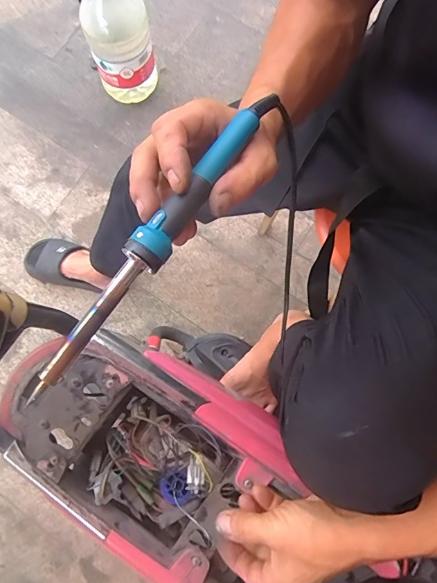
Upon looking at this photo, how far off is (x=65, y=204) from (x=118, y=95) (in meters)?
0.326

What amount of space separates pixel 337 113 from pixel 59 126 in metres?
0.840

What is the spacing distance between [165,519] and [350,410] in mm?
280

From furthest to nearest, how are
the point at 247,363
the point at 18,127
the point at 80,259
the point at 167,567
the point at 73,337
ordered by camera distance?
the point at 18,127, the point at 80,259, the point at 247,363, the point at 167,567, the point at 73,337

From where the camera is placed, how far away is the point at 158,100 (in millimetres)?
1052

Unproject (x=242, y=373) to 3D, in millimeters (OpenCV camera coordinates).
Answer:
(35, 125, 619)

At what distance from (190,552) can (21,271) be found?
79.3 cm

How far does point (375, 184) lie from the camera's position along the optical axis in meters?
0.424

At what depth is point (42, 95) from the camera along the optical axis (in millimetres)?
1034

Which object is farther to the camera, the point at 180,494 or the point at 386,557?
the point at 180,494

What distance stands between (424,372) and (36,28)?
4.128 feet

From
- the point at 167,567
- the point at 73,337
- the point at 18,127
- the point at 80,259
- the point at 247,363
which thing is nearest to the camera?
the point at 73,337

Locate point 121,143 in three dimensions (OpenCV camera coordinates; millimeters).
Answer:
(-259, -393, 1025)

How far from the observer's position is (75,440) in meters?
0.414

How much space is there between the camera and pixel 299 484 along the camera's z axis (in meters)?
0.437

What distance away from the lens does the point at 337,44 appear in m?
0.354

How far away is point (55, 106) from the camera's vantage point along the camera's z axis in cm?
103.7

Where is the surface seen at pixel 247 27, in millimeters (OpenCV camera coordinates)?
(79, -740, 1091)

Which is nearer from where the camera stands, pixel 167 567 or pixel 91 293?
pixel 167 567

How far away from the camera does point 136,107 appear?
103.1 cm

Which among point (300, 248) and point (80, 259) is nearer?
point (80, 259)

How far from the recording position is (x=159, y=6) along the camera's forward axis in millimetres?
1088

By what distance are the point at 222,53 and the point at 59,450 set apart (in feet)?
3.512
